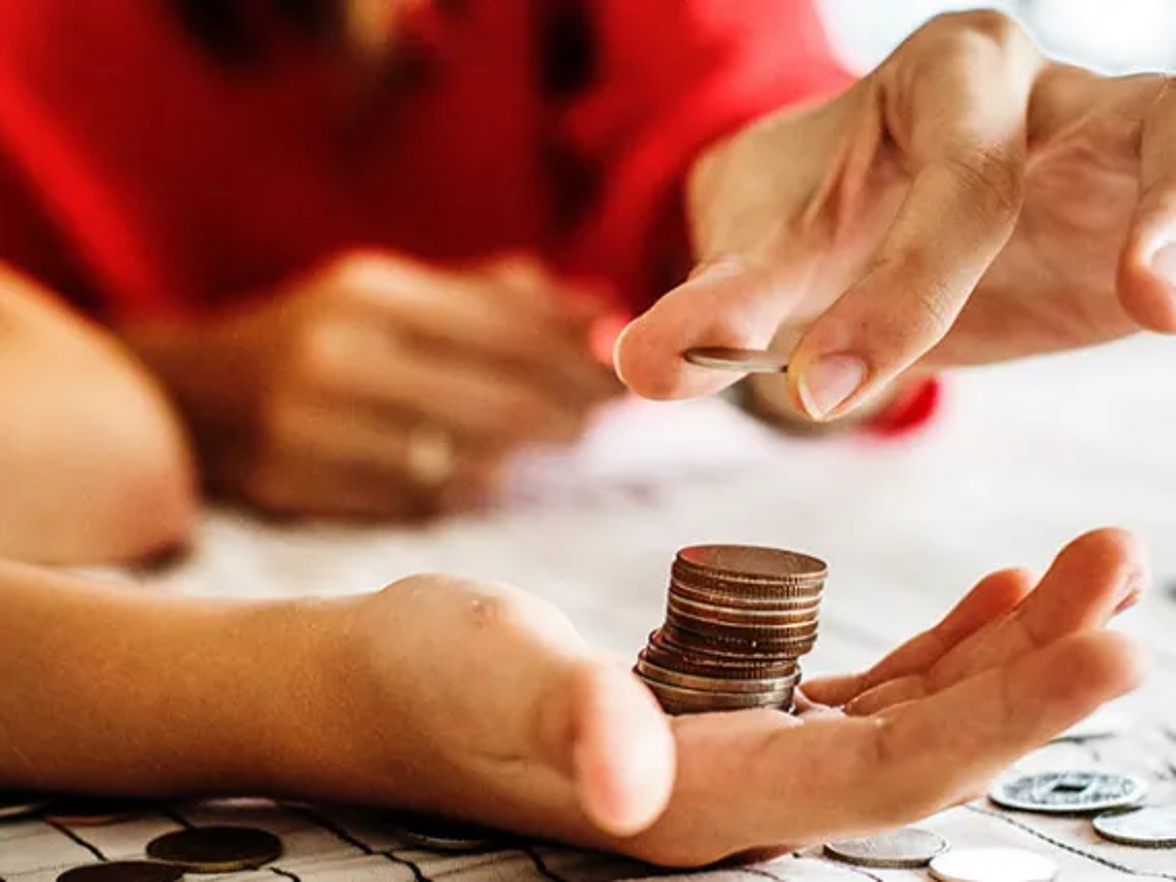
Operator: How far back from the lens is the coin held between fingers at pixel (738, 359)? Round it.
Robot: approximately 43 centimeters
Operator: Give me the range from the camera to the silver coin at pixel (713, 682). Round it.
Robot: approximately 42 centimeters
